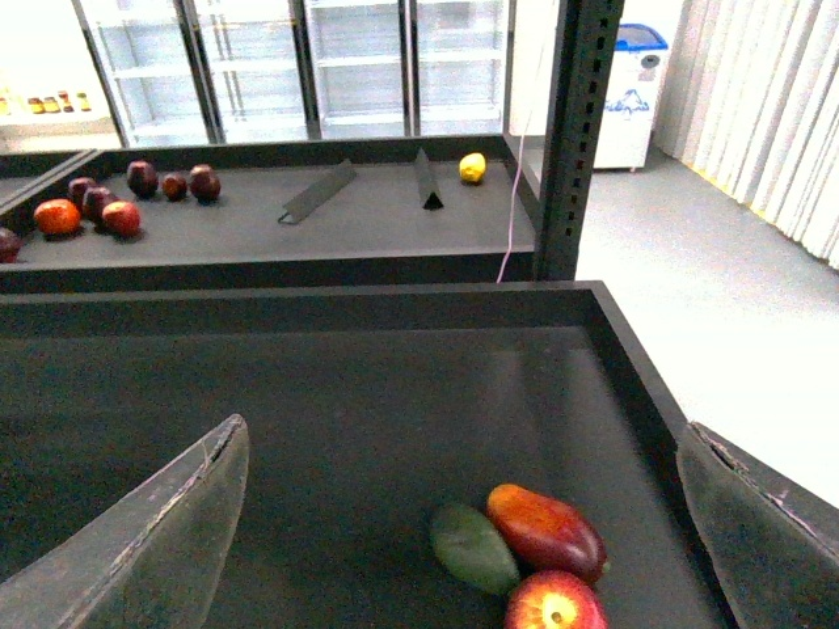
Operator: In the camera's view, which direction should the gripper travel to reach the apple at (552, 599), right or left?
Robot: right
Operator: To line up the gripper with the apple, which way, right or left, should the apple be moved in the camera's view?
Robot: left
